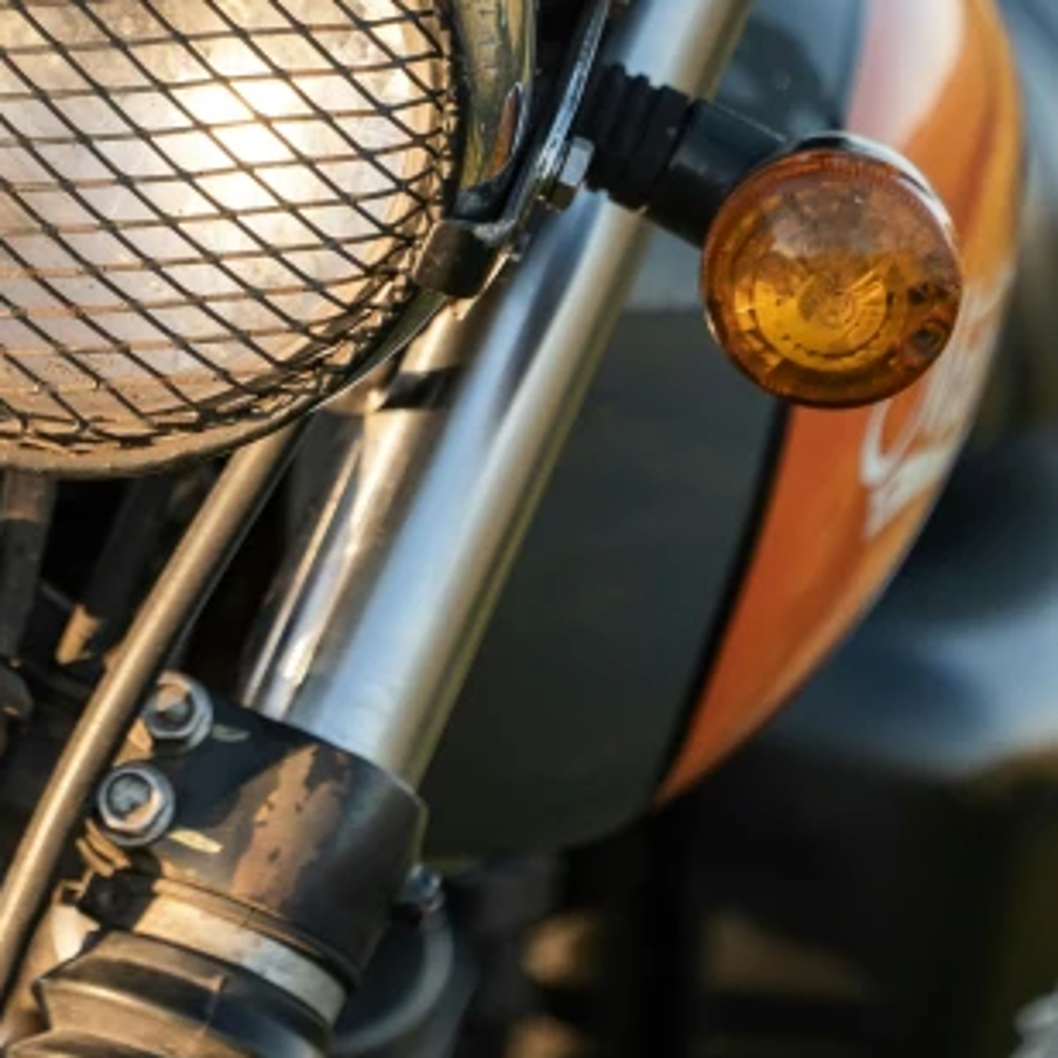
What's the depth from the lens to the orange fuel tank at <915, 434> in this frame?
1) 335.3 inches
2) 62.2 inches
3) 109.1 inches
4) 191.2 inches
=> 2) 62.2 inches
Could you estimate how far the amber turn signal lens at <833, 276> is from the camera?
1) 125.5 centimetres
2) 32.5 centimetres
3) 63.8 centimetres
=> 1) 125.5 centimetres
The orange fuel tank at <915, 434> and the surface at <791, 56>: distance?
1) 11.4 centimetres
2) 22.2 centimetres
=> 1) 11.4 centimetres
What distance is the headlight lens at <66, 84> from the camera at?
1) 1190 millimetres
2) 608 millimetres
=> 1) 1190 millimetres
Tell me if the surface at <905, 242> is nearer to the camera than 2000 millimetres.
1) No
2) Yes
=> 2) Yes
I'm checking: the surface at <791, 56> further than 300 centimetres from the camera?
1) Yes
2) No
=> 2) No
